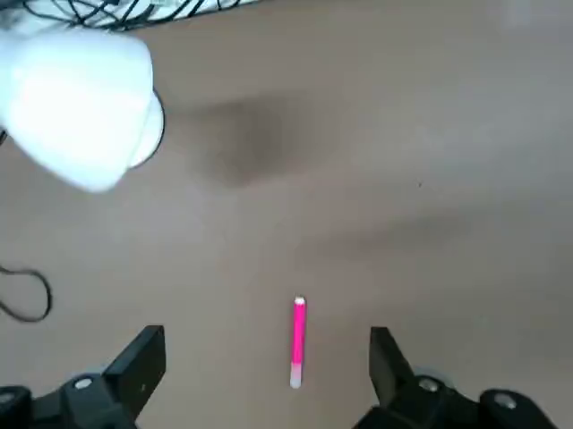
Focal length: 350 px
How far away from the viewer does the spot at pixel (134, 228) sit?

50.0 cm

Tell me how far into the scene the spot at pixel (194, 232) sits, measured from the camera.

50.1 cm

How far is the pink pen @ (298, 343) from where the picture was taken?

50.0 cm

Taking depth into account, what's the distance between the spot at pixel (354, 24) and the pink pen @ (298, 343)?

46.0 cm

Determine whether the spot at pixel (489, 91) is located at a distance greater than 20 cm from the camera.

Yes

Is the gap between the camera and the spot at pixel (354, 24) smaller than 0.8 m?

Yes

